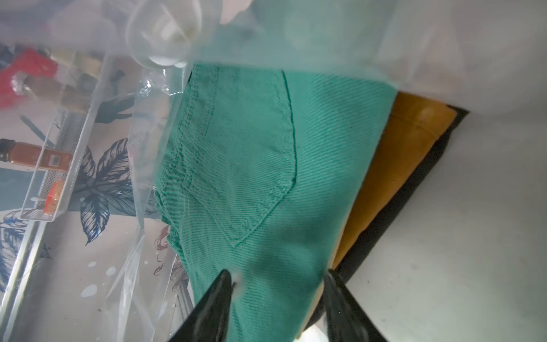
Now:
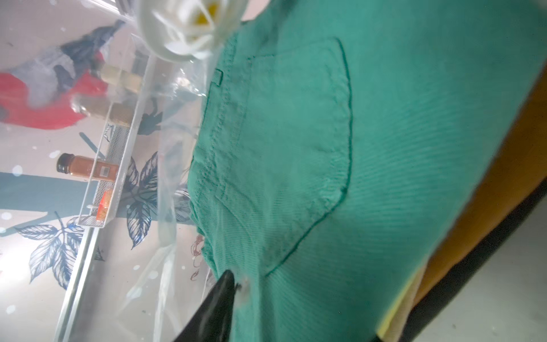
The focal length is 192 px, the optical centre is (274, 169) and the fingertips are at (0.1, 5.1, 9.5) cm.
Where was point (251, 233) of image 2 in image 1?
[215, 216]
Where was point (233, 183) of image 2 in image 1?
[199, 174]
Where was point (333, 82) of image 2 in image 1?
[280, 100]
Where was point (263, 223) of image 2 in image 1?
[226, 207]
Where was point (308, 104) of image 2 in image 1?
[265, 112]
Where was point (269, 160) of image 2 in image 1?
[233, 154]
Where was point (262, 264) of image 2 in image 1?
[231, 238]
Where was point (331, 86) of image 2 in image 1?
[279, 103]
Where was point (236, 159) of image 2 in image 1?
[203, 152]
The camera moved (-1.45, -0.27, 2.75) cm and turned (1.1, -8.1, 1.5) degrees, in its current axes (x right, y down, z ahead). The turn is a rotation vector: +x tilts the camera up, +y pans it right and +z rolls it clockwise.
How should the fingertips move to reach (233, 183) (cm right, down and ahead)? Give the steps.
Match in image 1: (199, 174)
Lens distortion: small, but non-square pixels can throw off triangulation
Depth: about 15.1 cm
Right of the camera = (x - centre x) * depth / focal length = (233 - 274) * 15.1 / 192 = -3.2 cm
Down from the camera = (y - centre y) * depth / focal length = (183 - 169) * 15.1 / 192 = 1.1 cm
From the fingertips = (right, down, depth) - fingertips = (-3.2, 1.1, 15.1) - (0.1, 5.1, 9.5) = (-3.3, -4.0, 5.6) cm
Would closing now pinch that exact spot? no
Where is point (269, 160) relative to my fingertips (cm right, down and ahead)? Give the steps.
Match in image 1: (233, 154)
Lens distortion: small
Without the rotation = (233, 154) rotated by (-1.1, 8.1, -1.5) degrees = (260, 159)
Shift in x = 260 - 269 = -9 px, too small to triangulate
Depth: about 11.7 cm
Right of the camera = (x - centre x) * depth / focal length = (269 - 274) * 11.7 / 192 = -0.3 cm
Down from the camera = (y - centre y) * depth / focal length = (160 - 169) * 11.7 / 192 = -0.5 cm
From the fingertips = (right, down, depth) - fingertips = (-0.3, -0.5, 11.7) - (0.1, 5.1, 9.5) = (-0.4, -5.6, 2.2) cm
Would closing now pinch that exact spot? no
